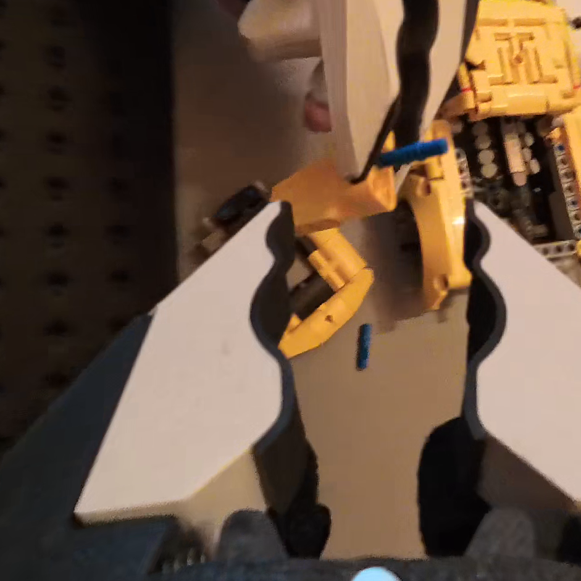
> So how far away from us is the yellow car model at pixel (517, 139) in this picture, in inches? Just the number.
9.6
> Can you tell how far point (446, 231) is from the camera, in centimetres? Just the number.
23.2
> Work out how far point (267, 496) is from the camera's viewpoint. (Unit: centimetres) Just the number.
7.6
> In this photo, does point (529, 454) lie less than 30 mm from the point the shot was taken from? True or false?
false
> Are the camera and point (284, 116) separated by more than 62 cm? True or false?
false
